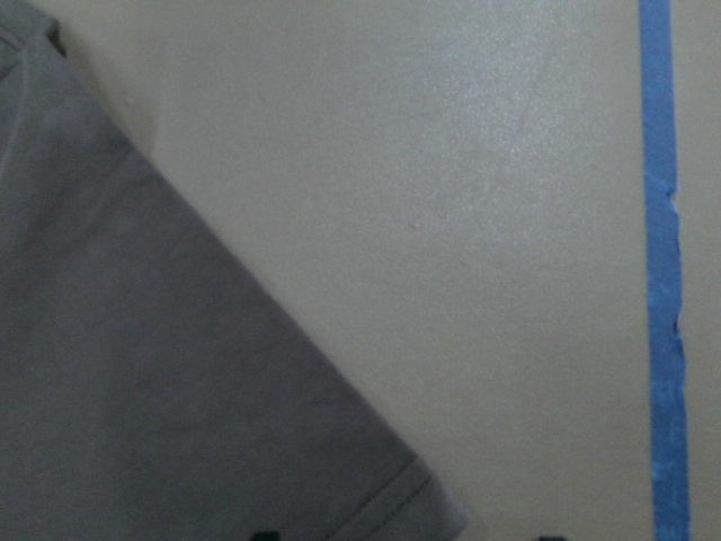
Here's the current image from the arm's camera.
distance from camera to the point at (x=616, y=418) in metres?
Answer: 0.156 meters
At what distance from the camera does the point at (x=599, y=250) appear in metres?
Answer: 0.166 meters
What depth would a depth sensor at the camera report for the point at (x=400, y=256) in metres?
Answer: 0.169 meters
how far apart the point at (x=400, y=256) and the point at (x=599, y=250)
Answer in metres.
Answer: 0.063 meters
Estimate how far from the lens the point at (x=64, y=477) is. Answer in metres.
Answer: 0.162 meters
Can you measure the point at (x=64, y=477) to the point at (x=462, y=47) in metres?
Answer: 0.193 meters
